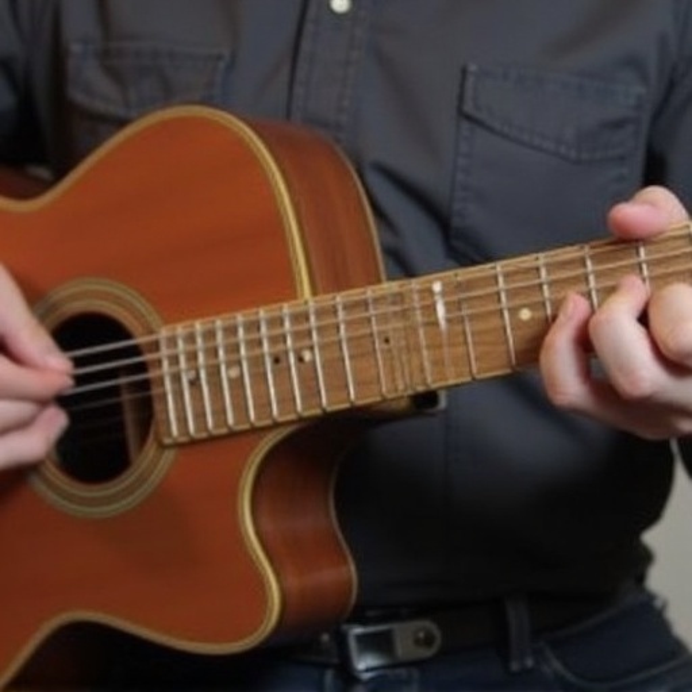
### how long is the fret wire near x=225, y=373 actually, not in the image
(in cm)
6 centimeters.

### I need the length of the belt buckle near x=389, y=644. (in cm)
6 centimeters.

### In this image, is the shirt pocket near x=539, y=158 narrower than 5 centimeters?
Nope.

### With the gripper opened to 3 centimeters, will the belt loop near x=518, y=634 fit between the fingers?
Yep.

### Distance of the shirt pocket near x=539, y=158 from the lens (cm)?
152 centimeters.

